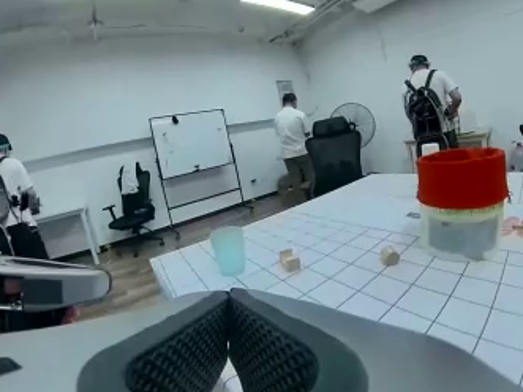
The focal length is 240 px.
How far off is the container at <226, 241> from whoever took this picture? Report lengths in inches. about 20.1 inches
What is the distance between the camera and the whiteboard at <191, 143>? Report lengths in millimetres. about 3548 millimetres
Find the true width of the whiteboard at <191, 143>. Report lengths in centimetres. about 114.6 centimetres
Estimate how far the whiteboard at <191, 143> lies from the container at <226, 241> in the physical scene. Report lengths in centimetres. about 314.9 centimetres
